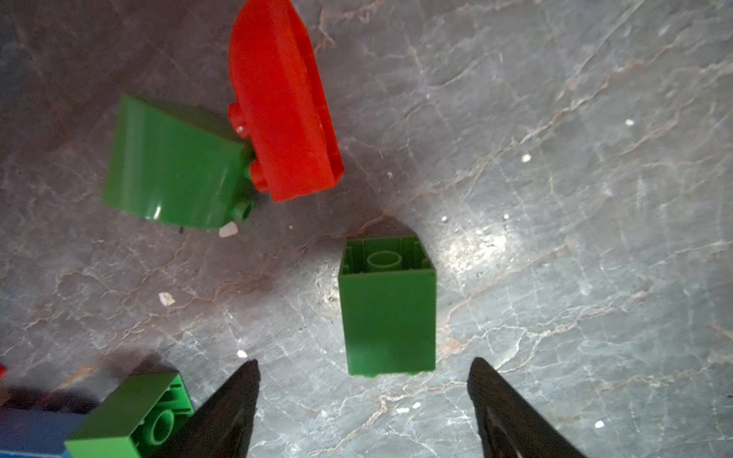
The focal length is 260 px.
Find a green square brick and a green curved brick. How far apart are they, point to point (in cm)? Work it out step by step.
Green square brick: pixel (390, 317), depth: about 8.5 cm
Green curved brick: pixel (170, 166), depth: about 7.7 cm
Gap across the image: about 8.0 cm
Depth gap = 8.5 - 7.7 = 0.8 cm
Total distance = sqrt(gap across the image^2 + depth gap^2) = sqrt(8.0^2 + 0.8^2) = 8.0 cm
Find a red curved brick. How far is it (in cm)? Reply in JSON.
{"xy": [281, 111], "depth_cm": 6.6}
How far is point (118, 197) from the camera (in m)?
0.076
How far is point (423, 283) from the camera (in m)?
0.082
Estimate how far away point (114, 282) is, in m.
0.121
